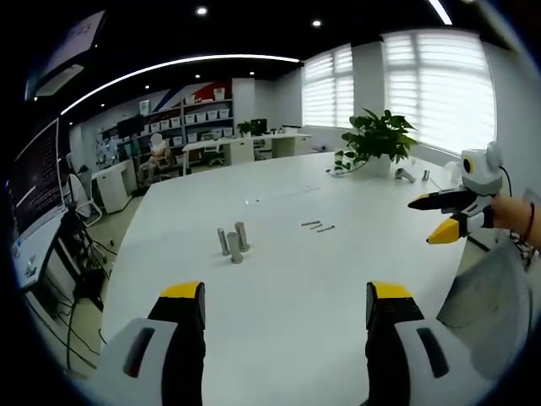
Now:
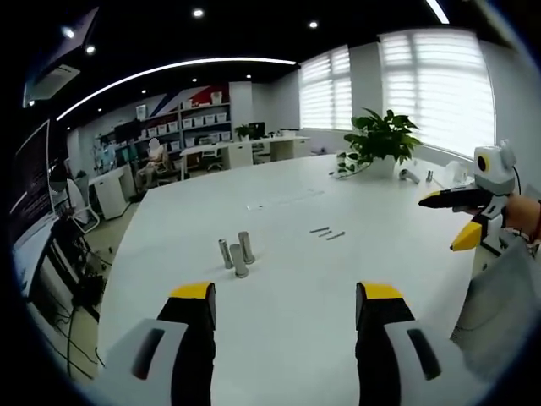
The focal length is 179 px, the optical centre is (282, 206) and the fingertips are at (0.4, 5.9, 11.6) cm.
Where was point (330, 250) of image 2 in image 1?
[322, 243]
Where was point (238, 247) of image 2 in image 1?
[235, 235]
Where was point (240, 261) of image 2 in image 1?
[236, 248]
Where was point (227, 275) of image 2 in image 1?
[224, 261]
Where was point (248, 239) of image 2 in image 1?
[243, 229]
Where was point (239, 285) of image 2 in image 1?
[235, 271]
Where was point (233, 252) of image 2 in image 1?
[230, 240]
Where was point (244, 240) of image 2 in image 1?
[240, 230]
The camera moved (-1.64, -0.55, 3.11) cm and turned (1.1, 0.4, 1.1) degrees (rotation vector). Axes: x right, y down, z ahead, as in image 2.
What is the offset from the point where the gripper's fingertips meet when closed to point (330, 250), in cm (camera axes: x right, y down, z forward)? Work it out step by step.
Same point in image 1: (322, 243)
Lens distortion: too large to triangulate
Depth by eye ≈ 36.1 cm
Right of the camera ≈ 10.1 cm
Down from the camera ≈ 9.4 cm
Offset = (right, down, depth) − fingertips = (10.1, 9.4, 36.1) − (0.4, 5.9, 11.6) = (9.7, 3.5, 24.5) cm
If I closed now, would that point be between the fingertips? no
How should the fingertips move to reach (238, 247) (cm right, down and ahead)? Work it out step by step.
Same point in image 1: (235, 235)
Lens distortion: small
With the camera's turn undone = (235, 235) rotated by (-1.1, -0.4, -1.1) degrees = (234, 240)
Parallax in y = 240 − 247 = -7 px, too small to triangulate
Depth by eye ≈ 28.5 cm
Right of the camera ≈ -7.3 cm
Down from the camera ≈ 6.8 cm
Offset = (right, down, depth) − fingertips = (-7.3, 6.8, 28.5) − (0.4, 5.9, 11.6) = (-7.7, 0.9, 16.9) cm
If I closed now, would that point be between the fingertips? no
